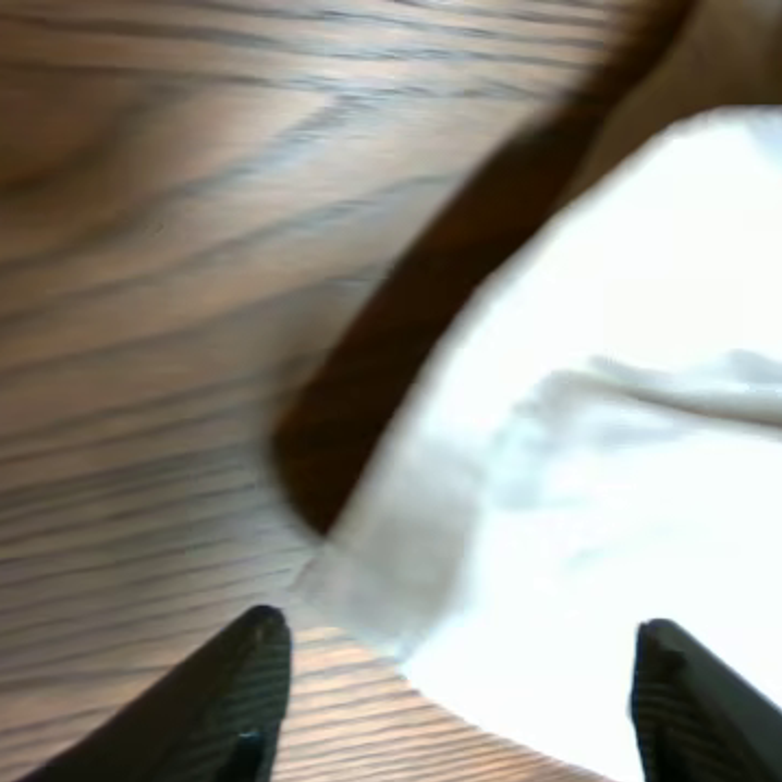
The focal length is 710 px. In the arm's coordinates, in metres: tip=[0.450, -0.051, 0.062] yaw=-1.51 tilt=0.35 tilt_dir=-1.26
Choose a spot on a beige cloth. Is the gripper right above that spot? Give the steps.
Beige cloth: at (776, 425)
Spot straight below the gripper: (357, 434)
Offset right in the picture: about 0.122 m
Offset up in the picture: about -0.015 m
Picture right, in the arm's axes = (cos(yaw), sin(yaw)) = (cos(-1.51), sin(-1.51)) = (0.061, -0.998)
Picture up, in the arm's axes = (-sin(yaw), cos(yaw)) = (0.998, 0.061)
Move = offset right * picture right + offset up * picture up = 0.122 * (0.061, -0.998) + (-0.015) * (0.998, 0.061) = (-0.008, -0.123) m
New position = tip + move = (0.450, -0.051) + (-0.008, -0.123) = (0.442, -0.174) m
Distance to move = sqrt((-0.008)^2 + (-0.123)^2) = 0.123 m
Lined up (within 0.02 m)? 0.123 >= 0.02, so no
